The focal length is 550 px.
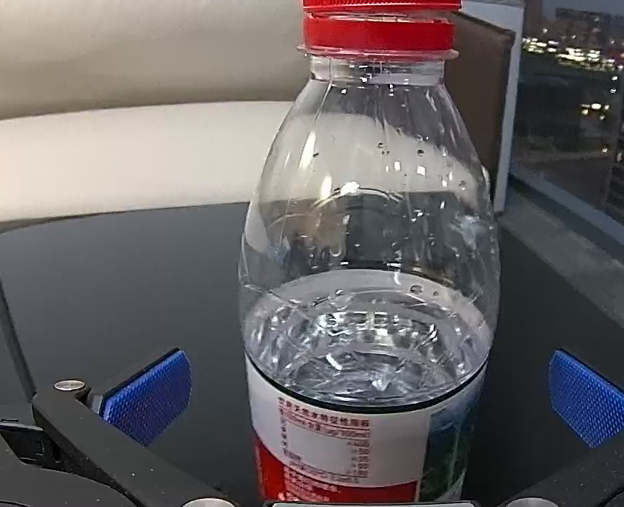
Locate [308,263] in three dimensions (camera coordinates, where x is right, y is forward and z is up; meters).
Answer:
(-0.001, 0.113, -0.002)

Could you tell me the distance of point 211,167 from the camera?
74.5 cm

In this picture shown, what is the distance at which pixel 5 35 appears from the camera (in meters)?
1.03

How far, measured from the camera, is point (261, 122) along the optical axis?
0.98 m

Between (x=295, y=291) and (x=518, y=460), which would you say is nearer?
(x=295, y=291)

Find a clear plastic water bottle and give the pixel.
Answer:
[370, 280]

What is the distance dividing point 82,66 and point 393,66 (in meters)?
1.17

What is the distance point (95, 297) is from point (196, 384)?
0.12m

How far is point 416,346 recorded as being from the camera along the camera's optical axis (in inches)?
4.34

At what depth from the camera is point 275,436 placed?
128 millimetres

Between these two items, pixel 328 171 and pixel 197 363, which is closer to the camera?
pixel 328 171

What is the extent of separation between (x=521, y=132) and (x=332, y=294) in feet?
6.05

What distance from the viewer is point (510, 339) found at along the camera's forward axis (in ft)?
1.02

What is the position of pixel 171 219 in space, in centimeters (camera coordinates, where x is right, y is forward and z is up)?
(-12.5, 48.3, 2.9)

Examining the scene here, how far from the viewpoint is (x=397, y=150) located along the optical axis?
0.11 meters

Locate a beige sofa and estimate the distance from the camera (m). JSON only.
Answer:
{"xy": [104, 74], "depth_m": 1.109}

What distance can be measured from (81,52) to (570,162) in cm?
138.6

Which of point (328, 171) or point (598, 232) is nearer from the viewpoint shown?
point (328, 171)

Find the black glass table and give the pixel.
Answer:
[119, 280]

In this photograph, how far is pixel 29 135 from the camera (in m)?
0.91
